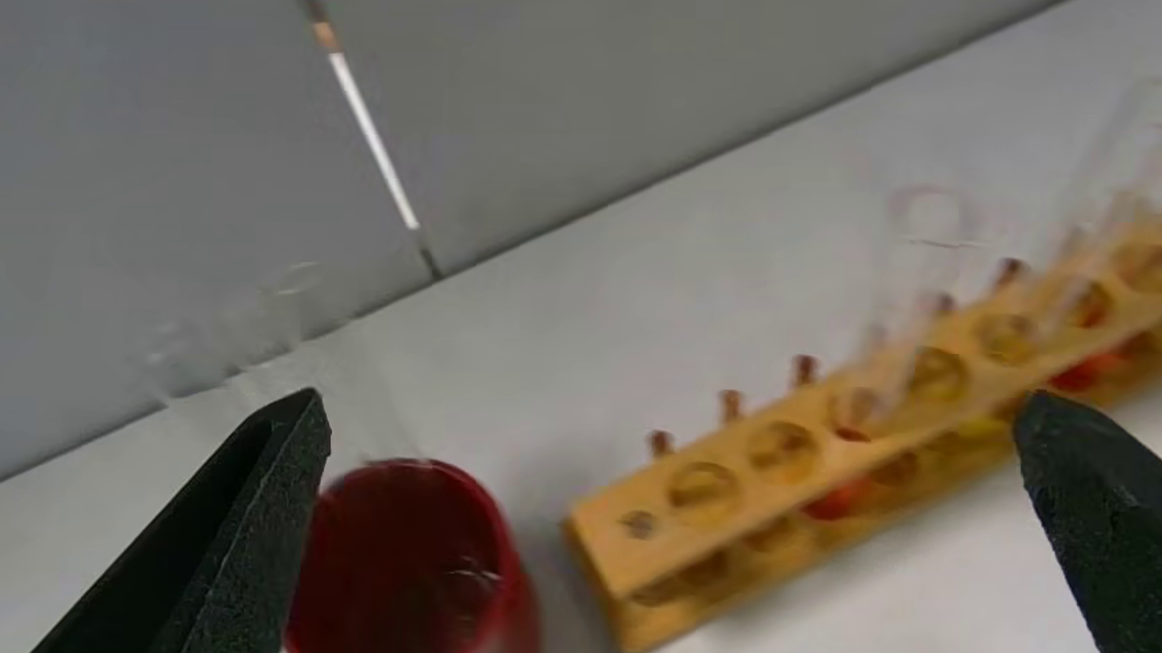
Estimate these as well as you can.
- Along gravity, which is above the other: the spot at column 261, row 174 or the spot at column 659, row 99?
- The spot at column 261, row 174.
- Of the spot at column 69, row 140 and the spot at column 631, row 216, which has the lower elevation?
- The spot at column 631, row 216.
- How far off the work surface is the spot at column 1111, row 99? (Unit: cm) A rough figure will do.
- 0 centimetres.
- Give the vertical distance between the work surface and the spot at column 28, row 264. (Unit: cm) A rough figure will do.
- 11 centimetres.
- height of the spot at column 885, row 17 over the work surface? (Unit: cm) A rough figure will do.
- 4 centimetres.
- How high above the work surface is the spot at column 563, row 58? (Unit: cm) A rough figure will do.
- 9 centimetres.
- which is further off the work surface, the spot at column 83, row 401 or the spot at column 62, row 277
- The spot at column 62, row 277.
